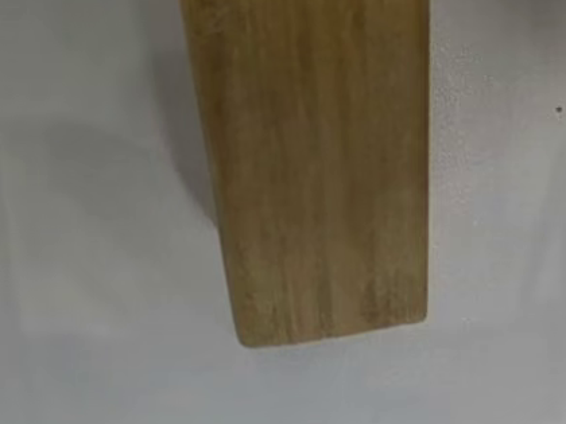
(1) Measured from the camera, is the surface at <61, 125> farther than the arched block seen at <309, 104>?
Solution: yes
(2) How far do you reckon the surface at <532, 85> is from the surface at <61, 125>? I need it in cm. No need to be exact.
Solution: Around 8 centimeters, point to point.
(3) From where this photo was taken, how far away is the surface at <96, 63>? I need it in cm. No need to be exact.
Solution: I'd say 13 centimeters.
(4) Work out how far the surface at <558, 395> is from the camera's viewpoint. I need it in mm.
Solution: 197 millimeters.
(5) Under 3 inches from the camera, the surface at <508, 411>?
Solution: no
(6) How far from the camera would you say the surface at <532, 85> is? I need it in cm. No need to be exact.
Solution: It's roughly 15 centimeters from the lens.
